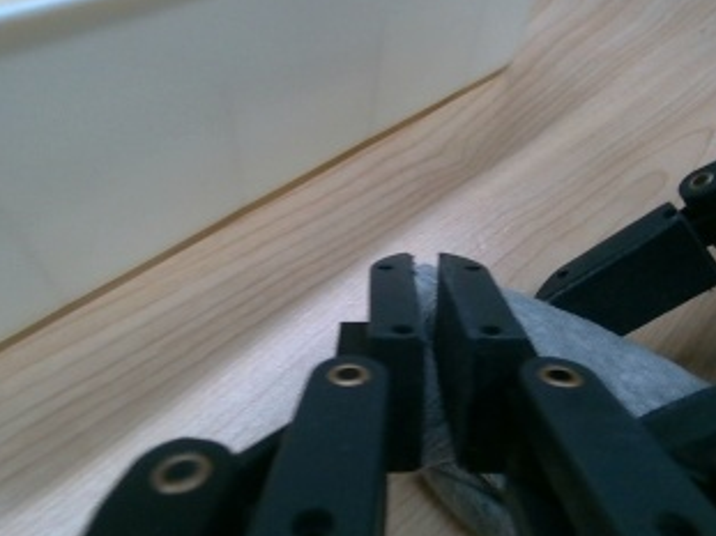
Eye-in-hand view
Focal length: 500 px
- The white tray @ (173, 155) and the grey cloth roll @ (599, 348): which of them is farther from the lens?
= white tray
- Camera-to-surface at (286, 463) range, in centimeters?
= 5.5
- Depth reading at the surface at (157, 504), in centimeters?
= 5.3
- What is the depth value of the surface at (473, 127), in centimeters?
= 20.6
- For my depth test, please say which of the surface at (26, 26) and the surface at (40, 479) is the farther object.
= surface at (40, 479)
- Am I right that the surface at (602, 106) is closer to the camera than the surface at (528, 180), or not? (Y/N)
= N
